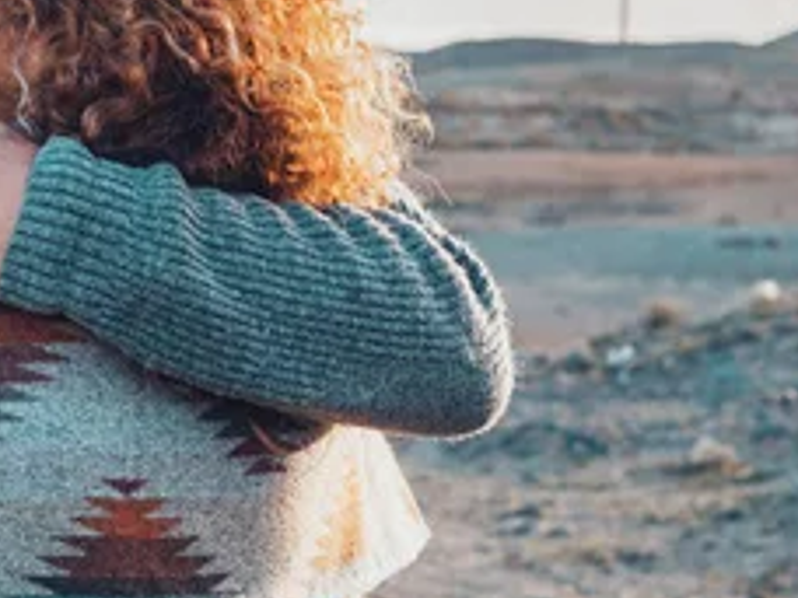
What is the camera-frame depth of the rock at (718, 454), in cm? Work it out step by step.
Edges: (683, 459), (748, 467)
True size across the view ≈ 27.2 cm
Size in the image = √((748 − 683)² + (467 − 459)²) = 65 px
Focal length ≈ 2010 px
Depth = focal length × true size / size in the image = 2010 × 27.2 / 65 = 841.1 cm
